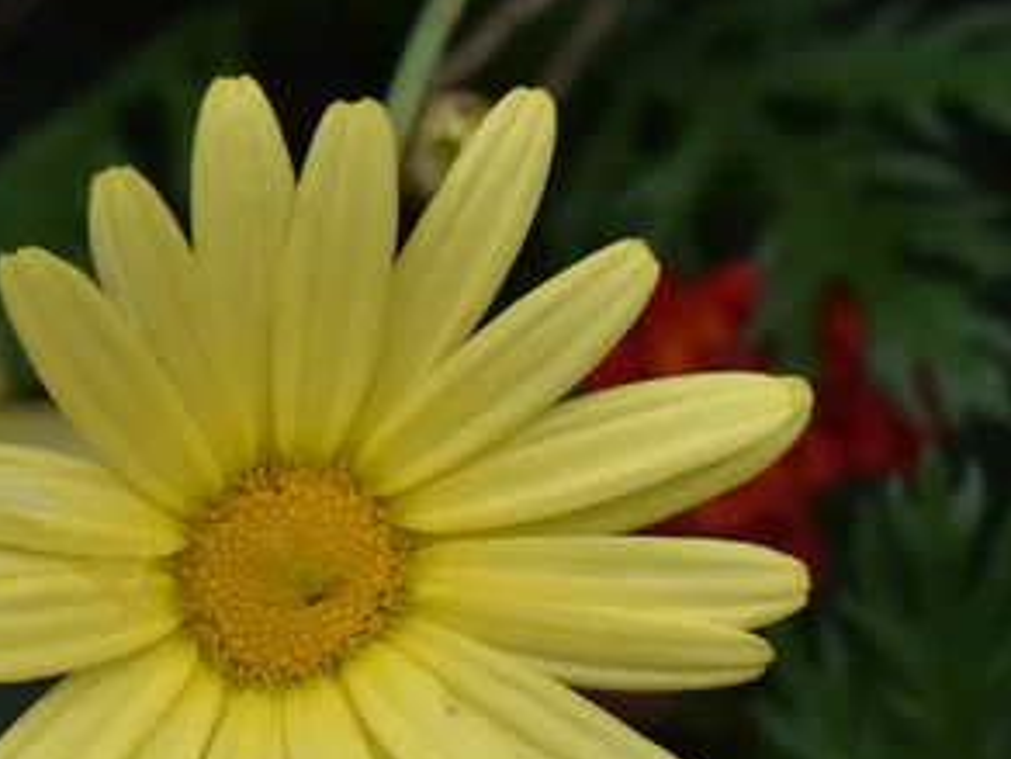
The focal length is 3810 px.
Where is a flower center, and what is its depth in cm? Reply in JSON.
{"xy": [289, 577], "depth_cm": 22.6}
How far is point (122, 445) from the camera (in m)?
0.219
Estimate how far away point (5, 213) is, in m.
0.286
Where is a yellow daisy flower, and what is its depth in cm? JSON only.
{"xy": [313, 573], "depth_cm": 22.6}
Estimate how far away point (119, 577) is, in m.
0.221
